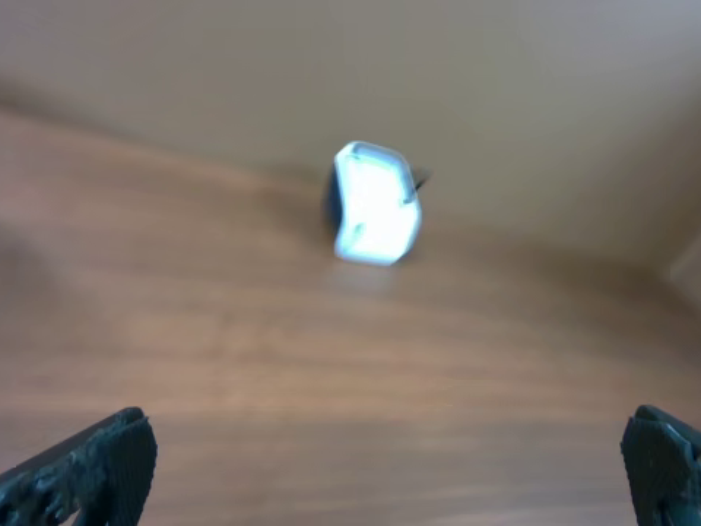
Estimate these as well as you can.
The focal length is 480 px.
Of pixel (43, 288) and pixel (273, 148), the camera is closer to pixel (43, 288).
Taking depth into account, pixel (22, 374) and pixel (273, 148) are 40.3 cm apart.
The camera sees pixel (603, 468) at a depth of 41.0 cm.
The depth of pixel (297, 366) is 38.0 cm.
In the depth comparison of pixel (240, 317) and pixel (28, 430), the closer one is pixel (28, 430).
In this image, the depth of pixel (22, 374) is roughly 29.5 cm.
